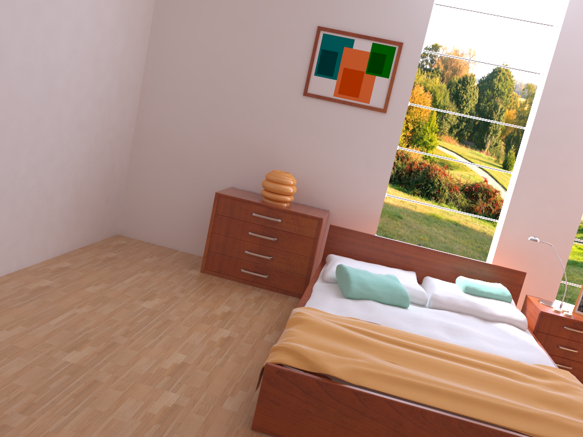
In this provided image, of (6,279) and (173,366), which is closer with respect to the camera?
(173,366)

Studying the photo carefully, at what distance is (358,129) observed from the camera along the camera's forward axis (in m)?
4.19

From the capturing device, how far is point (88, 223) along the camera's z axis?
4.11 meters

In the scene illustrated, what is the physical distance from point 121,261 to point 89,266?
10.6 inches

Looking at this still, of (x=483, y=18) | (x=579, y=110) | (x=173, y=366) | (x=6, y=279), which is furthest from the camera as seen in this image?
(x=483, y=18)

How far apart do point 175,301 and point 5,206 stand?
1124 millimetres

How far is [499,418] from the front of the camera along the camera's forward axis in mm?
2154

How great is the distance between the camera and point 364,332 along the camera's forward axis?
267 cm

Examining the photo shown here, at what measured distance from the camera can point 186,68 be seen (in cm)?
435

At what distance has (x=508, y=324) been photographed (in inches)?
133

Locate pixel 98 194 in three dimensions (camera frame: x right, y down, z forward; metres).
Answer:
(-1.46, -0.18, 4.17)

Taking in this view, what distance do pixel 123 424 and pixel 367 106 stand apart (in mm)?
2877

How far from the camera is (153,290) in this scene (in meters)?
3.56

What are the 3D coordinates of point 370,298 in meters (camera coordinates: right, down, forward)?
(0.46, 0.47, 3.24)

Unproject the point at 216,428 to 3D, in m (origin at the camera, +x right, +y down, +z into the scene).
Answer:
(-0.30, 0.85, 2.21)

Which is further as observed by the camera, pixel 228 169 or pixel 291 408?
pixel 228 169

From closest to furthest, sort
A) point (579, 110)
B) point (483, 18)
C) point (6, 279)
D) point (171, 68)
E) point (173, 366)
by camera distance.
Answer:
point (173, 366)
point (6, 279)
point (579, 110)
point (171, 68)
point (483, 18)

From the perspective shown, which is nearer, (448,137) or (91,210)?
(91,210)

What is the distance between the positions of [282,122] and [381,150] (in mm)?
795

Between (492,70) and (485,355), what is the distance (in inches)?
162

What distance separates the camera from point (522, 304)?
164 inches

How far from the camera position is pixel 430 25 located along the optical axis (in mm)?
5927

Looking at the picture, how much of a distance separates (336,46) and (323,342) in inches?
97.5
